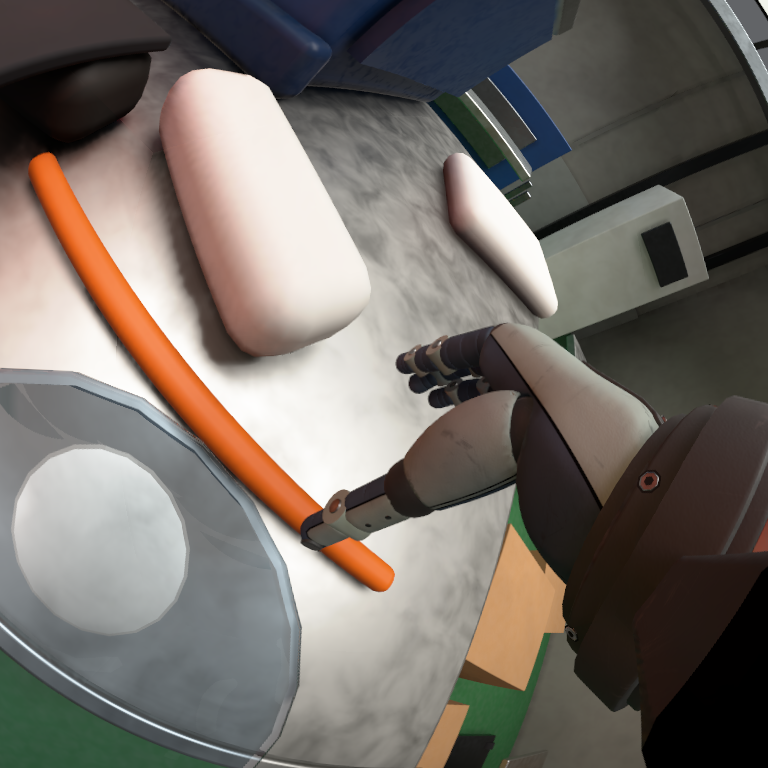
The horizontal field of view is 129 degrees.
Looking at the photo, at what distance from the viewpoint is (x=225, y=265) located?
0.567 feet

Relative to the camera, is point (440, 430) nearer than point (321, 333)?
Yes

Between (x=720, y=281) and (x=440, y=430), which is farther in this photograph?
(x=720, y=281)

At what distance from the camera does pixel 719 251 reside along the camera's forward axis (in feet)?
9.60

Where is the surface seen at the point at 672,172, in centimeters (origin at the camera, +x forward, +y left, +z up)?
(265.6, -370.3, 271.5)

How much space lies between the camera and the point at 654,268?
244.4cm

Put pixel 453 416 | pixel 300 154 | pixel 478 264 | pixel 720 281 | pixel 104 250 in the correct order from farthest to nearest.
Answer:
pixel 720 281 > pixel 478 264 > pixel 300 154 > pixel 104 250 > pixel 453 416

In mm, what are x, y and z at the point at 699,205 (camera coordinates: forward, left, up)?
(2821, -4385, 2481)

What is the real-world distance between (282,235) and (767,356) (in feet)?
15.78

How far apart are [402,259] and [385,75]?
413 mm

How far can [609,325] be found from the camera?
463.9 cm

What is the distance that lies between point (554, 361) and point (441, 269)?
1.357ft

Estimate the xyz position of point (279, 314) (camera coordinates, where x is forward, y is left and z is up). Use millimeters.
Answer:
(173, 55, 37)

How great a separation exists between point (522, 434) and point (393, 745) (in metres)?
0.34

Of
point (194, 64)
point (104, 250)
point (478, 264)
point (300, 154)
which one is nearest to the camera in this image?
point (104, 250)

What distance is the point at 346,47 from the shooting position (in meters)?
0.30

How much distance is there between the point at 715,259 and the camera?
2975 millimetres

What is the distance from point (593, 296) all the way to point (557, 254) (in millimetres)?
597

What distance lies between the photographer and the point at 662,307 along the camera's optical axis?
4.02 metres

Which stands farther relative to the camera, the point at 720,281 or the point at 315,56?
the point at 720,281

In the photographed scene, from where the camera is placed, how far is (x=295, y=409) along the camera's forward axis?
0.24 m

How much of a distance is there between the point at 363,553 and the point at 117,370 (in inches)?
7.84

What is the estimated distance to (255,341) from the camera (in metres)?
0.19
